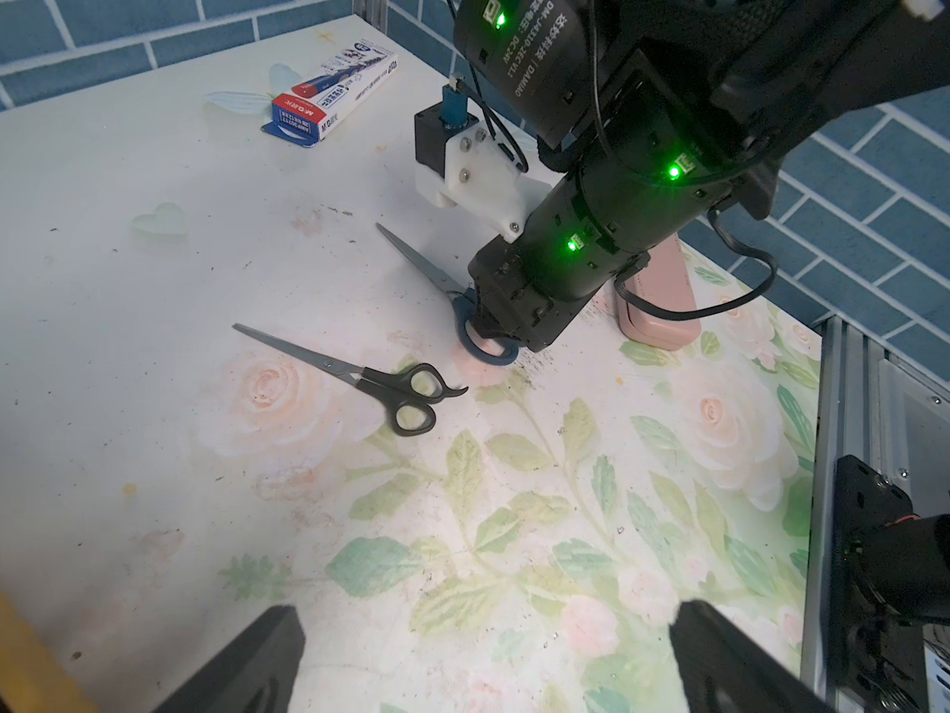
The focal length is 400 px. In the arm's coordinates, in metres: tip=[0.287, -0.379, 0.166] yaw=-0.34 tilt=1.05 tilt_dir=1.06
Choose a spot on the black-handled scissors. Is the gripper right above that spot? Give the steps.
Black-handled scissors: at (393, 390)
Where the gripper would land: (409, 627)
Error right in the picture: about -0.025 m
Error up in the picture: about 0.132 m
Picture right, in the arm's axes = (cos(yaw), sin(yaw)) = (cos(-0.34), sin(-0.34)) = (0.943, -0.333)
Picture up, in the arm's axes = (-sin(yaw), cos(yaw)) = (0.333, 0.943)
Move = error right * picture right + error up * picture up = -0.025 * (0.943, -0.333) + 0.132 * (0.333, 0.943) = (0.020, 0.133) m
Goal = tip + move = (0.287, -0.379) + (0.020, 0.133) = (0.307, -0.246) m
Distance to move = sqrt(0.020^2 + 0.133^2) = 0.134 m
Lined up (within 0.02 m)? 0.134 >= 0.02, so no
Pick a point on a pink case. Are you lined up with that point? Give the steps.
Pink case: at (659, 283)
Where the gripper would land: (409, 627)
Error right in the picture: about 0.197 m
Error up in the picture: about 0.253 m
Picture right, in the arm's axes = (cos(yaw), sin(yaw)) = (cos(-0.34), sin(-0.34)) = (0.943, -0.333)
Picture up, in the arm's axes = (-sin(yaw), cos(yaw)) = (0.333, 0.943)
Move = error right * picture right + error up * picture up = 0.197 * (0.943, -0.333) + 0.253 * (0.333, 0.943) = (0.270, 0.173) m
Goal = tip + move = (0.287, -0.379) + (0.270, 0.173) = (0.557, -0.206) m
Distance to move = sqrt(0.270^2 + 0.173^2) = 0.321 m
Lined up (within 0.02 m)? 0.321 >= 0.02, so no
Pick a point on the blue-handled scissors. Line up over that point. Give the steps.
Blue-handled scissors: at (461, 295)
Where the gripper would land: (409, 627)
Error right in the picture: about 0.019 m
Error up in the picture: about 0.224 m
Picture right, in the arm's axes = (cos(yaw), sin(yaw)) = (cos(-0.34), sin(-0.34)) = (0.943, -0.333)
Picture up, in the arm's axes = (-sin(yaw), cos(yaw)) = (0.333, 0.943)
Move = error right * picture right + error up * picture up = 0.019 * (0.943, -0.333) + 0.224 * (0.333, 0.943) = (0.093, 0.205) m
Goal = tip + move = (0.287, -0.379) + (0.093, 0.205) = (0.380, -0.174) m
Distance to move = sqrt(0.093^2 + 0.205^2) = 0.225 m
Already lined up (within 0.02 m)? 0.225 >= 0.02, so no
